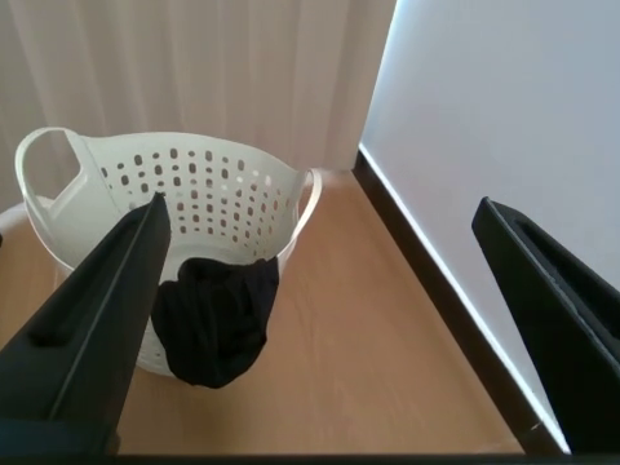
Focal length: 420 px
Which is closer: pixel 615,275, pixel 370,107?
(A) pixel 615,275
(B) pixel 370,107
A
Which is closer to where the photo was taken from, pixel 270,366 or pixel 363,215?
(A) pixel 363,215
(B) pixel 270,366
B
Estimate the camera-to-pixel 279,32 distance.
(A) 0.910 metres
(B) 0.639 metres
A
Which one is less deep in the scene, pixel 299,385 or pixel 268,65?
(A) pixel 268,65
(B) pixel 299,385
B
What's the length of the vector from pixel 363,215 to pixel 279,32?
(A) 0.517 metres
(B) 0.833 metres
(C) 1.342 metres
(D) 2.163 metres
A
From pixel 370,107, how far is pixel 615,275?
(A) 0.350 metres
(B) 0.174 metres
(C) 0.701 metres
C
